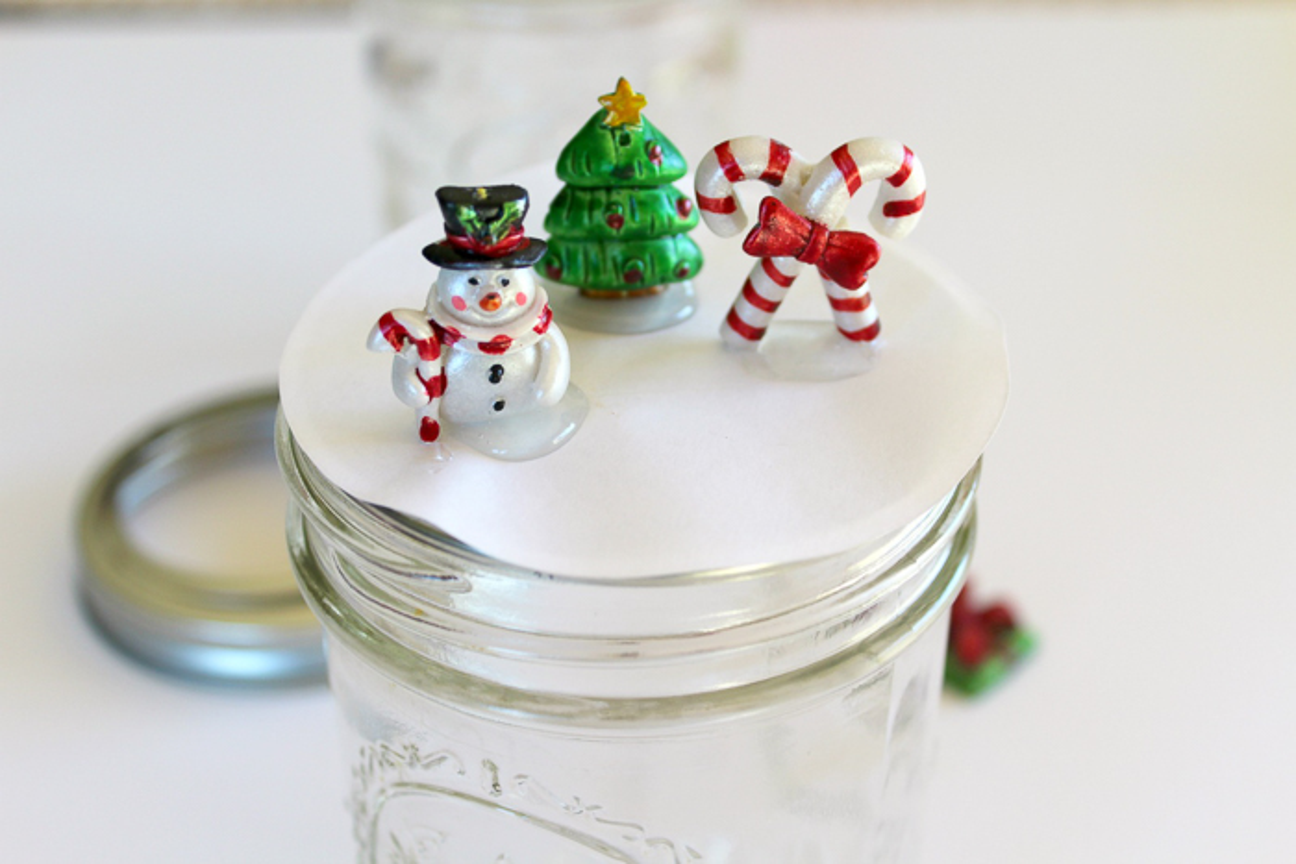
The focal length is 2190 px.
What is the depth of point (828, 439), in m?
0.221
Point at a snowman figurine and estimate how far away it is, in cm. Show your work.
Position in the image: (478, 320)
Edges: (439, 452), (495, 187)
Apparent size = sqrt((495 - 439)**2 + (452 - 187)**2) = 271 px
Actual size ~ 2.6 cm
Distance from the camera = focal length * actual size / apparent size = 2190 * 2.6 / 271 = 21.0 cm
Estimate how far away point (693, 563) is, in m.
0.206
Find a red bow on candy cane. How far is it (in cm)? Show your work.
Position in the image: (811, 245)
Edges: (756, 224), (872, 265)
Apparent size = sqrt((872 - 756)**2 + (265 - 224)**2) = 123 px
Actual size ~ 1.3 cm
Distance from the camera = focal length * actual size / apparent size = 2190 * 1.3 / 123 = 23.1 cm
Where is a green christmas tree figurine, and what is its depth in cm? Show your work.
Position in the image: (621, 206)
Edges: (621, 296), (623, 78)
Apparent size = sqrt((623 - 621)**2 + (296 - 78)**2) = 218 px
Actual size ~ 2.3 cm
Distance from the camera = focal length * actual size / apparent size = 2190 * 2.3 / 218 = 23.1 cm
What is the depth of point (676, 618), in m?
0.210
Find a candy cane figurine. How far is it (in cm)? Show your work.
Position in the image: (819, 232)
Edges: (721, 328), (921, 163)
Apparent size = sqrt((921 - 721)**2 + (328 - 163)**2) = 259 px
Actual size ~ 2.6 cm
Distance from the camera = focal length * actual size / apparent size = 2190 * 2.6 / 259 = 22.0 cm
